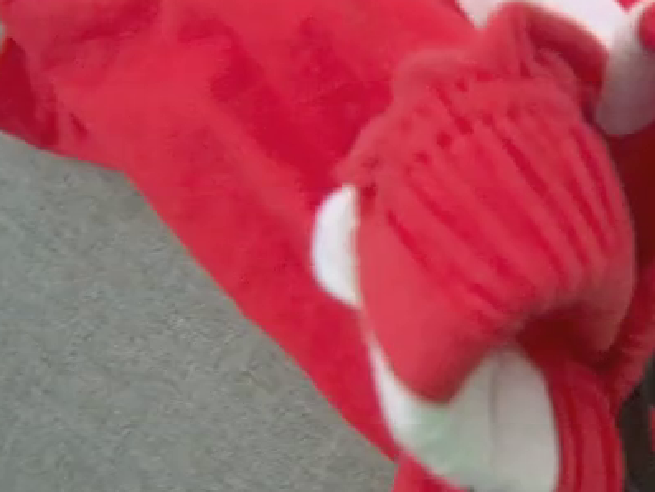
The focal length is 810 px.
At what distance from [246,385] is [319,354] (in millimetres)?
36

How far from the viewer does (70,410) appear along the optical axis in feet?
0.853

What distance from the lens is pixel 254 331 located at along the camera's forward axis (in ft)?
0.773

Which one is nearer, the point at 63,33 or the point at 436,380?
the point at 436,380

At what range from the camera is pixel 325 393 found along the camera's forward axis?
213 mm

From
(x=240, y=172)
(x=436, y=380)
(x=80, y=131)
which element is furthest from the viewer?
(x=80, y=131)

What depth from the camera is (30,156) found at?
0.871 feet

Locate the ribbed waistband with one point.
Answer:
(490, 203)

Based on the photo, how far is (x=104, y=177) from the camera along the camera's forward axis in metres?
0.255

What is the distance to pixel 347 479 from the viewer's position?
225mm

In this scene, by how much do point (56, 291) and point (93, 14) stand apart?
0.259 ft

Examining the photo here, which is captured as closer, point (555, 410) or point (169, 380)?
point (555, 410)

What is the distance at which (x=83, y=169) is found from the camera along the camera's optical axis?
0.847 ft

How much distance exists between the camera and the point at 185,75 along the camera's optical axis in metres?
0.217

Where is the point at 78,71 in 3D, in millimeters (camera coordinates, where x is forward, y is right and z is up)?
(232, -59, 43)

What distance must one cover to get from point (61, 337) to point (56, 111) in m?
0.062

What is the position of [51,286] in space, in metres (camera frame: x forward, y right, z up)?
(0.262, -0.073, -0.011)

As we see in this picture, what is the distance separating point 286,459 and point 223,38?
0.109m
